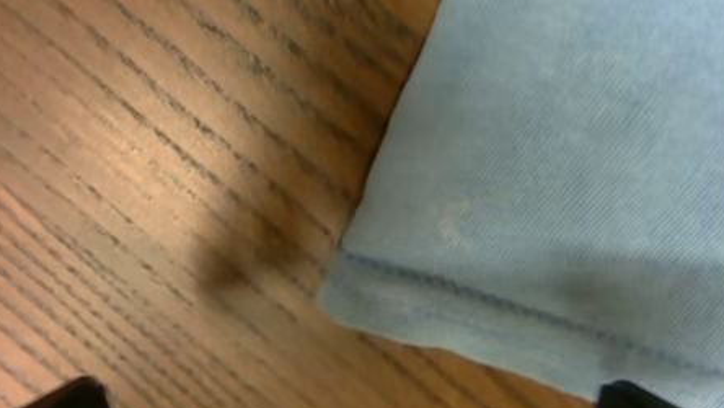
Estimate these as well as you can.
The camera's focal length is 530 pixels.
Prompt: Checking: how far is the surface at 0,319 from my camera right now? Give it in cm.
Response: 12.5 cm, roughly.

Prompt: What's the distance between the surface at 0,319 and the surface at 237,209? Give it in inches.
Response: Straight line: 2.7 in.

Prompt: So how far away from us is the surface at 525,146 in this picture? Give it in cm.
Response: I'd estimate 9.8 cm.

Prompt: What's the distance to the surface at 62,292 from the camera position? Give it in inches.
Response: 4.7 in, roughly.

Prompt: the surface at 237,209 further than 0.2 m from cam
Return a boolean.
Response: false

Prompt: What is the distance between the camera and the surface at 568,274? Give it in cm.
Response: Estimated at 10.6 cm.

